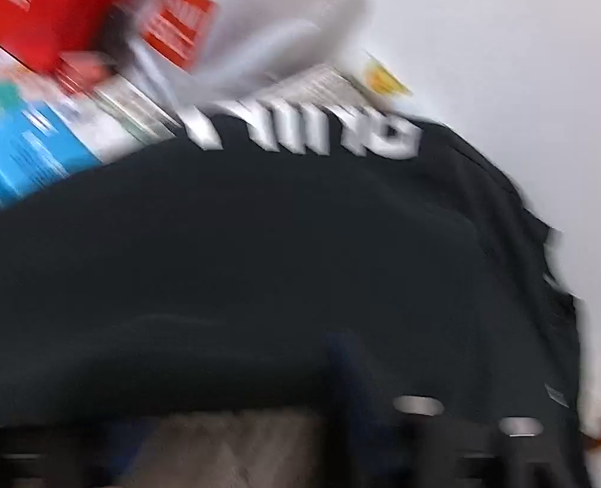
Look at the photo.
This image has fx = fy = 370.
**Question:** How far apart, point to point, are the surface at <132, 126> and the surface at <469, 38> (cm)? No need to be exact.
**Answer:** 42 cm.

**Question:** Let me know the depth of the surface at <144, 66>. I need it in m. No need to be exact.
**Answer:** 0.39 m.

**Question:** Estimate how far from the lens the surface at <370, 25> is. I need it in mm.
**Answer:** 405 mm.

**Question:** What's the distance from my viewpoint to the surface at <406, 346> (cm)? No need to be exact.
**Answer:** 18 cm.

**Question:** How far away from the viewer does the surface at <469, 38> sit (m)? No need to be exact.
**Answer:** 0.37 m.

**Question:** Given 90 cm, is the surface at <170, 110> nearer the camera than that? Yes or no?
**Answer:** Yes.

